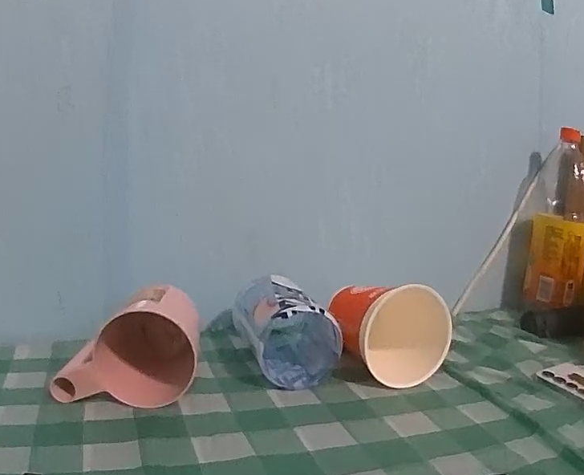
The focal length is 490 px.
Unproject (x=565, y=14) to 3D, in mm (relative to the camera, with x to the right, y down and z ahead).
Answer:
(434, -378, 649)

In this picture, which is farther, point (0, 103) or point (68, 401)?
point (0, 103)

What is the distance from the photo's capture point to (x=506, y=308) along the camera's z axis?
0.666m

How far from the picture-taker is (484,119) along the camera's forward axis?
1.985ft

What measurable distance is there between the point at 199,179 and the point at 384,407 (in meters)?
0.272

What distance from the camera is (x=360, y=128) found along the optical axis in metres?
0.535

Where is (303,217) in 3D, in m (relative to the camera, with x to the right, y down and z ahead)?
(0.012, -0.022, 0.524)

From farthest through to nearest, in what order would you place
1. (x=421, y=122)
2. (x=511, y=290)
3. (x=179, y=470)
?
(x=511, y=290), (x=421, y=122), (x=179, y=470)

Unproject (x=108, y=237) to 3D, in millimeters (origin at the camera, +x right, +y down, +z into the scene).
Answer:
(-173, -4, 446)

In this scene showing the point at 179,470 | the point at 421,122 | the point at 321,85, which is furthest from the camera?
the point at 421,122

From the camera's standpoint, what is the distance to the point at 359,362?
44.7 cm

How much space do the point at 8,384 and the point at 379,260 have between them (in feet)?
1.361

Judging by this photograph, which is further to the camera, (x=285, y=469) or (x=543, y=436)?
(x=543, y=436)

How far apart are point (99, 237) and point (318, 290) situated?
242 mm

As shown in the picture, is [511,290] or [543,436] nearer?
[543,436]

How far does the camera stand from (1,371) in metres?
0.354

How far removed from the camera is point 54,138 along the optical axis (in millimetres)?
412

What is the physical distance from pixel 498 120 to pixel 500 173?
0.073 m

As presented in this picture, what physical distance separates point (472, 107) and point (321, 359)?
39.9 cm

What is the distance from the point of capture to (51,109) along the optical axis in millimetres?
407

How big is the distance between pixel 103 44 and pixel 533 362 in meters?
0.526

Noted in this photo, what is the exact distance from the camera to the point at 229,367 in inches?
16.32

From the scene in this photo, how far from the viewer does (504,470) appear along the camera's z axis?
27.5 cm
